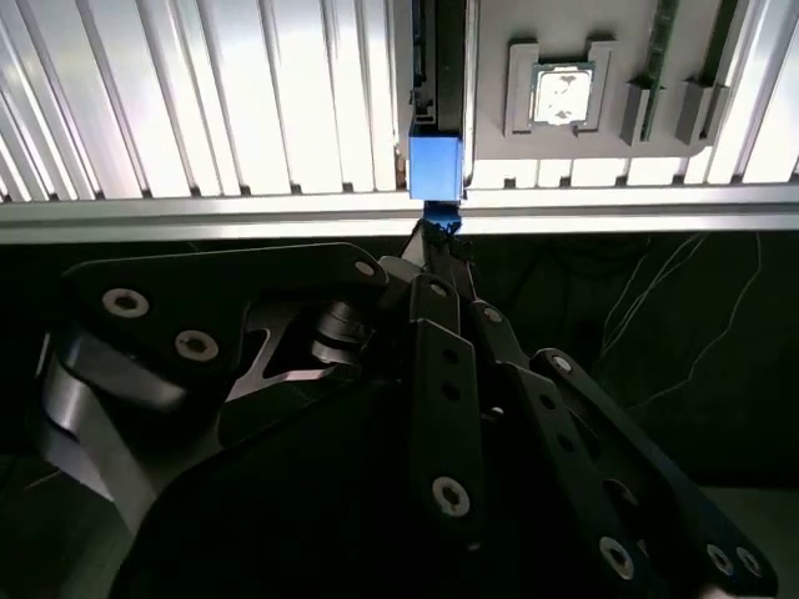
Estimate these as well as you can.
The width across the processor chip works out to 36 millimetres.
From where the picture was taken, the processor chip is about 305 millimetres away.
